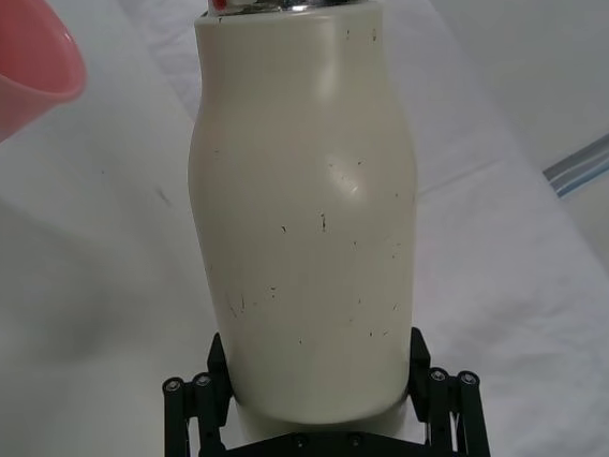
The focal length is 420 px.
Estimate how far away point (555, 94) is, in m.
0.656
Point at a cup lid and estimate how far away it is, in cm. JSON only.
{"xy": [2, 61], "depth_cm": 15.1}
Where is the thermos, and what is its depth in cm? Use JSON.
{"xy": [302, 200], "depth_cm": 10.4}
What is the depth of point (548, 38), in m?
0.631
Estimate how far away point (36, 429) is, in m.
0.151
